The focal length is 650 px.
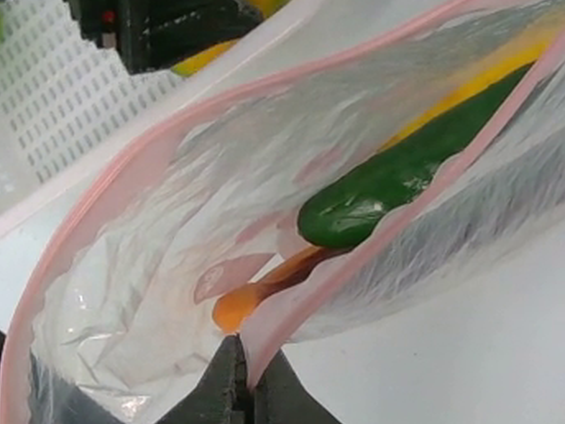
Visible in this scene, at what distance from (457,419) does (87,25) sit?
0.328 metres

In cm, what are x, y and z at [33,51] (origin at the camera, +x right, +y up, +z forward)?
(-19.3, 12.4, 50.1)

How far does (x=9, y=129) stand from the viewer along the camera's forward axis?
517mm

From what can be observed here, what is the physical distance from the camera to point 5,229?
40.5 centimetres

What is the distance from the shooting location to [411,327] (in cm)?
42.5

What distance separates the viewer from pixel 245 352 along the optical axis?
12.7 cm

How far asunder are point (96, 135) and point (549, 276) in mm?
332

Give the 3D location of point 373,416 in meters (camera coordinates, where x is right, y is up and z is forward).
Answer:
(0.063, -0.141, 0.440)

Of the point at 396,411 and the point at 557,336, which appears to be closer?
the point at 557,336

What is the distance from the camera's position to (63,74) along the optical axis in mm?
494

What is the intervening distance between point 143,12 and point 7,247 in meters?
0.301

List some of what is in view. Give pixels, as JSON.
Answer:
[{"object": "green cucumber", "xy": [414, 170]}, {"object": "clear zip-top bag", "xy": [135, 268]}]

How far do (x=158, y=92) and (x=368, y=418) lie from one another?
0.273 meters

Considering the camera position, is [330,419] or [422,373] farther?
[422,373]

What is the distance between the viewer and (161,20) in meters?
0.341

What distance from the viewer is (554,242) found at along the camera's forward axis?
1.286ft

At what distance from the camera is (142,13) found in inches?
12.73
